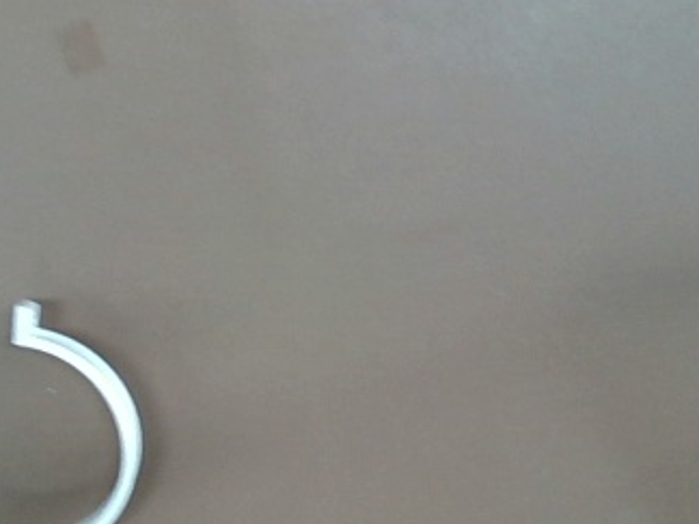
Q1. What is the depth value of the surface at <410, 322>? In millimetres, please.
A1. 560 millimetres

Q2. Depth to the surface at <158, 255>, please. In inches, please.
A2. 21.0 inches

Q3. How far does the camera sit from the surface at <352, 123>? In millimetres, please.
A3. 537 millimetres

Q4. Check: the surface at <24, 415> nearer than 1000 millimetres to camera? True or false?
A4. true

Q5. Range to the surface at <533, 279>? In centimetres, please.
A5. 56.6 centimetres

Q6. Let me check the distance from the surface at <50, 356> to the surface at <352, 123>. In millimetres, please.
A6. 249 millimetres

